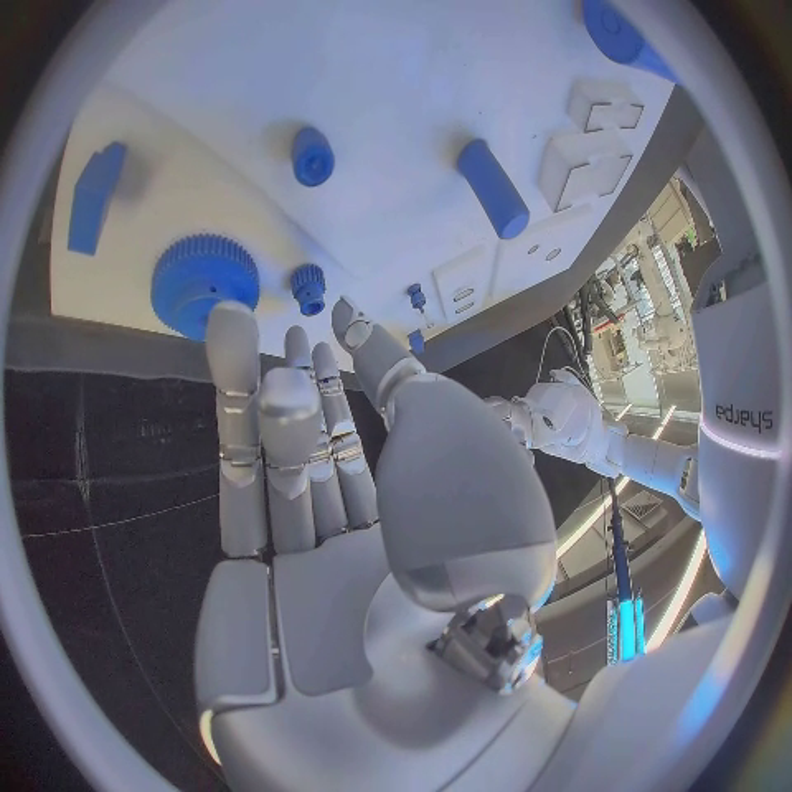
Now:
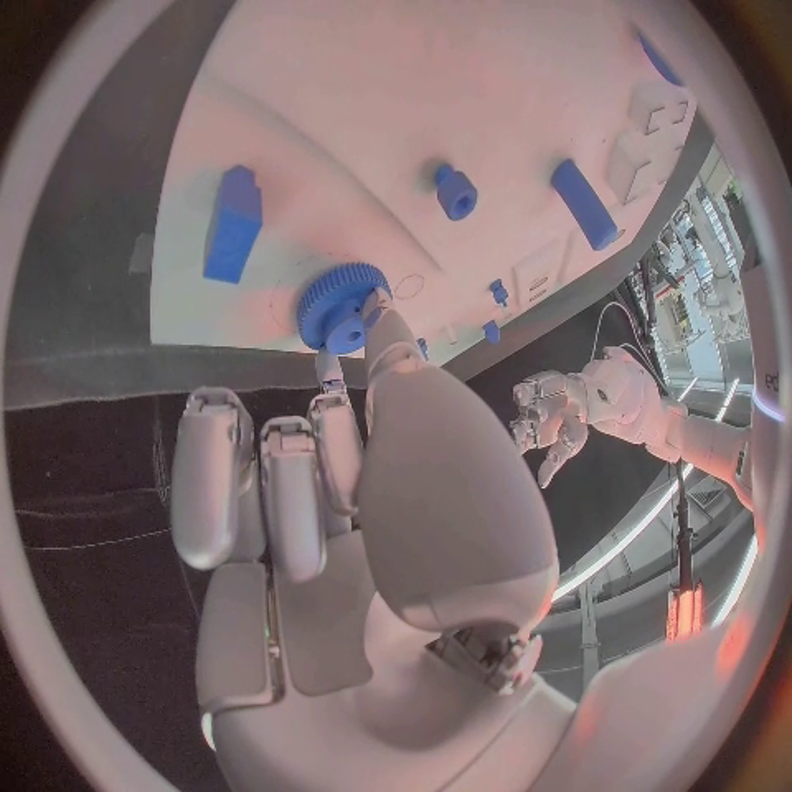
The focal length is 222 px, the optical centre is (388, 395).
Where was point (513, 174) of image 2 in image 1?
[407, 148]
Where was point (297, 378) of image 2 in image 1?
[195, 369]
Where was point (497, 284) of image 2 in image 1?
[415, 288]
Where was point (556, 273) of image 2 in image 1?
[485, 286]
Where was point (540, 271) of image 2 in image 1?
[464, 279]
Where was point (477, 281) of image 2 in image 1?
[391, 282]
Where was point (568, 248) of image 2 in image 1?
[496, 260]
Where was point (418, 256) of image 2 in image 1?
[308, 242]
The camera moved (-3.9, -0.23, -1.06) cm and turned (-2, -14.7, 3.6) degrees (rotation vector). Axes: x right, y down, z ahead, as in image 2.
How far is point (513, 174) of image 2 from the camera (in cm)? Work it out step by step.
Same point in image 1: (407, 148)
Lens distortion: too large to triangulate
Estimated depth ~ 7.5 cm
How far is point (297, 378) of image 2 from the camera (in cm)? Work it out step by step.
Same point in image 1: (195, 369)
Lens distortion: too large to triangulate
Estimated depth ~ 21.7 cm
